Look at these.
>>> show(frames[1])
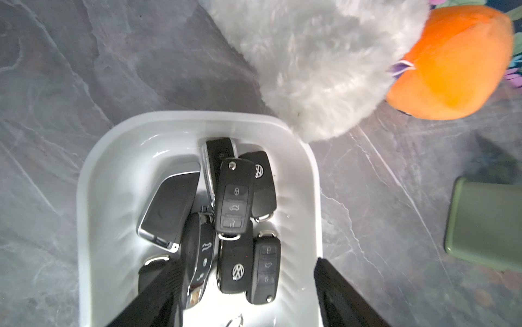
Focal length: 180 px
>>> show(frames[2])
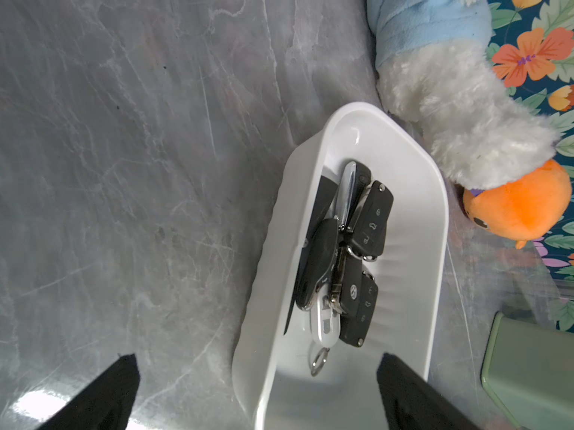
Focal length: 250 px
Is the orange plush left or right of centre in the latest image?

right

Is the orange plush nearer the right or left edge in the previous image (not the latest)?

right

